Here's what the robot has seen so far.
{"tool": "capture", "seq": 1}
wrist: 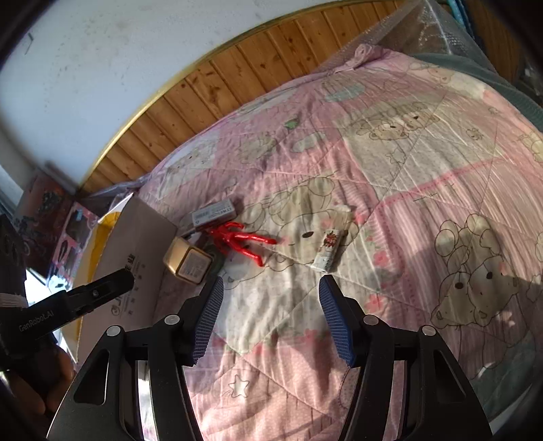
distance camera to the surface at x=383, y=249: 7.4 in
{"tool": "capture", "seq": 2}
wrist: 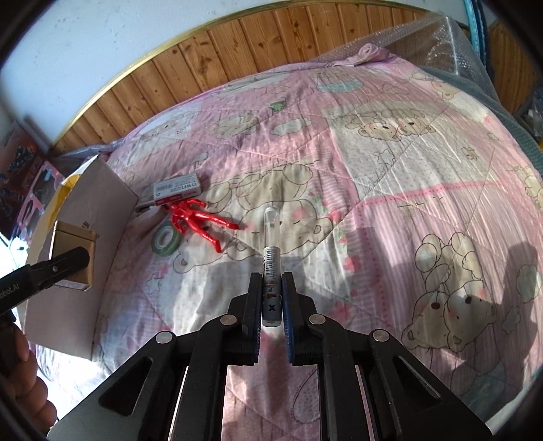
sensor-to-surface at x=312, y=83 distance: 15.8 in
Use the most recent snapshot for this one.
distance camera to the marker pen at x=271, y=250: 5.3 in
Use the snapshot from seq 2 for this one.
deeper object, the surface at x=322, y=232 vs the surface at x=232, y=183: The surface at x=232, y=183
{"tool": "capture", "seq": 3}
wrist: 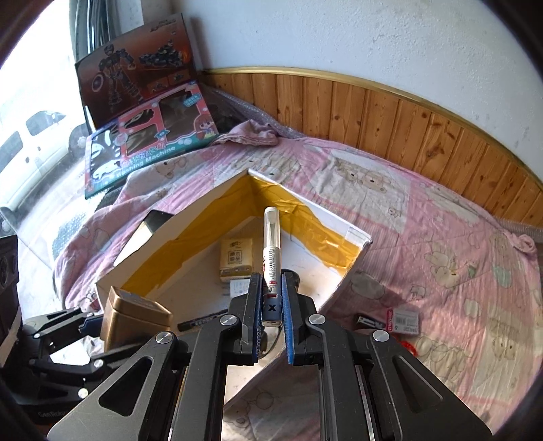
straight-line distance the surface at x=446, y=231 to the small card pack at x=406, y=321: 11.2 in
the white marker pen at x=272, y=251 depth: 5.1 in
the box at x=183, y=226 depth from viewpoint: 11.8 in
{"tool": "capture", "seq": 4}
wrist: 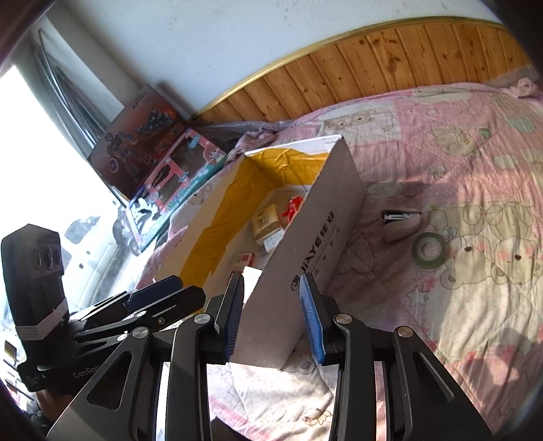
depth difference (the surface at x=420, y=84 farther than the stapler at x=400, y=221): 5.5 in
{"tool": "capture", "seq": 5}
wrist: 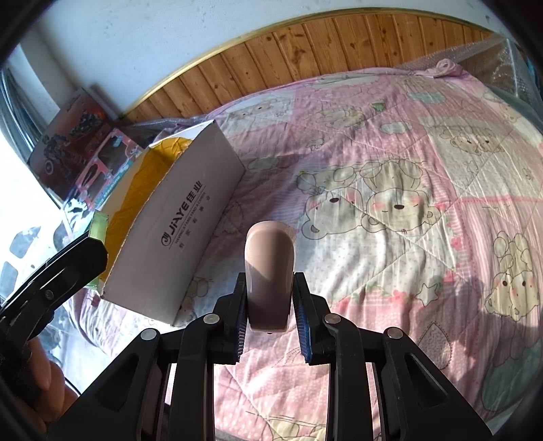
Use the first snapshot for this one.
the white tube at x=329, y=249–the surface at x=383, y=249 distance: 2.2 in
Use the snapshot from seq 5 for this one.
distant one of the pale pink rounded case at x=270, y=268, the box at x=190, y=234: The box
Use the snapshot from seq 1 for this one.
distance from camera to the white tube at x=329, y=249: 8.3 in
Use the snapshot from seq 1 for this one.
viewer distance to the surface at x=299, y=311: 7.7 in
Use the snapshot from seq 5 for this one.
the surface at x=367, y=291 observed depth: 7.5 in
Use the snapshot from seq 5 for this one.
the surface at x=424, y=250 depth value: 7.2 in
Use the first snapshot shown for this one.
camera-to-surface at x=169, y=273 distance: 13.2 in
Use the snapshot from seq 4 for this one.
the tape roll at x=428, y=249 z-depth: 8.1 in
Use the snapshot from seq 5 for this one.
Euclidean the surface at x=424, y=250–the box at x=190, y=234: 11.9 in
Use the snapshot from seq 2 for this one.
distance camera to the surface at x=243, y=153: 12.1 in
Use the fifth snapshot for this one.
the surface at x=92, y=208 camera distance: 23.2 in
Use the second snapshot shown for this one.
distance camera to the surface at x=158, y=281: 8.7 in
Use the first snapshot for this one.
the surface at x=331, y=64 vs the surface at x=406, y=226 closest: The surface at x=406, y=226
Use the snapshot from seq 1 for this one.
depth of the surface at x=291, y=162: 13.1 in
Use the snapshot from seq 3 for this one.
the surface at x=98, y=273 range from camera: 13.7 in
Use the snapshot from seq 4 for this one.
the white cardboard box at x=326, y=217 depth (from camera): 9.5 in
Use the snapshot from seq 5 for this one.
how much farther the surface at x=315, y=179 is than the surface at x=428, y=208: 4.0 in
